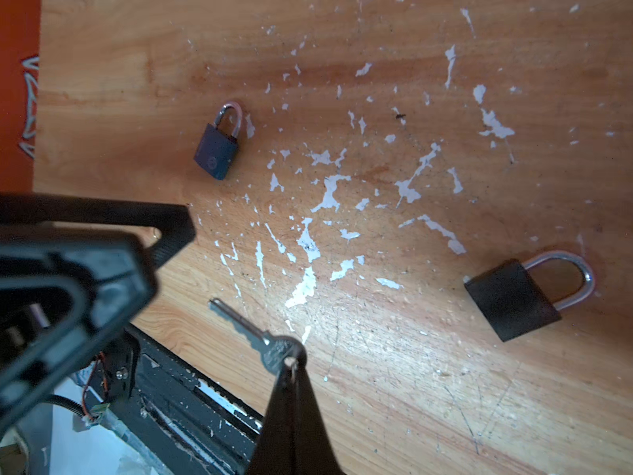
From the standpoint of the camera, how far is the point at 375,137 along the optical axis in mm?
185

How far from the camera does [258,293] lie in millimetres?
231

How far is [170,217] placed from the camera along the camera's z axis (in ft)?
0.372

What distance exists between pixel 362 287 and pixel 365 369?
2.14 inches

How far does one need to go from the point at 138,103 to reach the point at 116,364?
30.5 centimetres

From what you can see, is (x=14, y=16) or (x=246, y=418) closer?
(x=246, y=418)

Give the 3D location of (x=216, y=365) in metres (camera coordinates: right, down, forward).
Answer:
(-0.099, 0.117, 0.255)

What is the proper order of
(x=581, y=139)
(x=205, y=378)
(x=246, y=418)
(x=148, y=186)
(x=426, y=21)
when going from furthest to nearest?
(x=148, y=186), (x=205, y=378), (x=246, y=418), (x=426, y=21), (x=581, y=139)

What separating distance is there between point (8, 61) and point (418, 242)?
70.4 cm

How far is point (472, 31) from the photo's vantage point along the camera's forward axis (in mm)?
160

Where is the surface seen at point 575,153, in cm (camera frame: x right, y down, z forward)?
(12.9, -4.0, 14.6)

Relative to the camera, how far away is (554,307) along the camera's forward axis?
5.64 inches

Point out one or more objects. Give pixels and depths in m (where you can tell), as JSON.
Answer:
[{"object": "key", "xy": [251, 329]}, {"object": "blue padlock", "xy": [217, 149], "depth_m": 0.227}, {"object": "black padlock", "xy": [512, 299], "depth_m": 0.149}]

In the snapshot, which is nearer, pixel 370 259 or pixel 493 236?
pixel 493 236

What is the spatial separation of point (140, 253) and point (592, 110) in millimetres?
204

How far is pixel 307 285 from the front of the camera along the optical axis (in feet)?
0.692

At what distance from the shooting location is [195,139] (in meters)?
0.257

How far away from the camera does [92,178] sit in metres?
0.343
